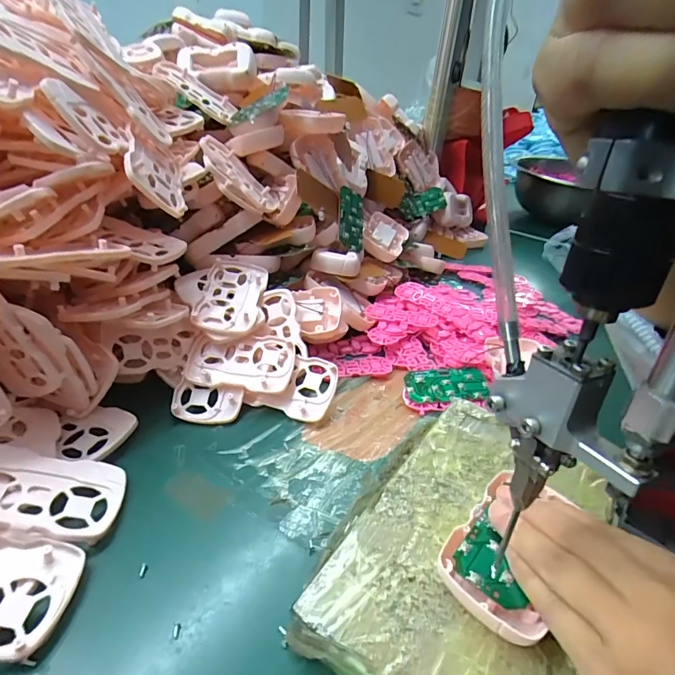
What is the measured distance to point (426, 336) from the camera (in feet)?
1.441

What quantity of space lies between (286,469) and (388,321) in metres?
0.201

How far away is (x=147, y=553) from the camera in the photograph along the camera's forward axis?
0.803ft

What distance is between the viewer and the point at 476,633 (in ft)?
0.653

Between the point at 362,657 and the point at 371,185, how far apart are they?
525 millimetres

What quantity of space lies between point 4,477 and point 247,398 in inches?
6.44

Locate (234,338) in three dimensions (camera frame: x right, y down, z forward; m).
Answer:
(-0.089, 0.001, 0.362)

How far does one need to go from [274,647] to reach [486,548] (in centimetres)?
11.7

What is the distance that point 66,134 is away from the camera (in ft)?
0.949

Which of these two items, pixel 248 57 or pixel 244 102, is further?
pixel 244 102

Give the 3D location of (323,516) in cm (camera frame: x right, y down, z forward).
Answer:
(-0.9, 11.6, 27.3)

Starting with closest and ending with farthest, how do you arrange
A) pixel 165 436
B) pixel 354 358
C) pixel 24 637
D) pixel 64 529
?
pixel 24 637
pixel 64 529
pixel 165 436
pixel 354 358

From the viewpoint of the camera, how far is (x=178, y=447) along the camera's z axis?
0.311 m

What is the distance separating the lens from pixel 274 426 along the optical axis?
13.35 inches

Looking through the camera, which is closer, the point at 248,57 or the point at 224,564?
the point at 224,564

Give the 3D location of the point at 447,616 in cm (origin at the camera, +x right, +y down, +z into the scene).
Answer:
(5.3, 13.5, 20.5)

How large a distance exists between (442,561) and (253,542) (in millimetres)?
112

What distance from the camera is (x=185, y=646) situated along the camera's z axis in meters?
0.207

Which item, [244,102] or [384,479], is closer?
[384,479]

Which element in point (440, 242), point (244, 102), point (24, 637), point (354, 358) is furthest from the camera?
point (440, 242)

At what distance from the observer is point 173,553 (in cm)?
24.5

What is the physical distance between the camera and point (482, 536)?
223mm

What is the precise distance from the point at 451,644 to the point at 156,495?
0.193 meters
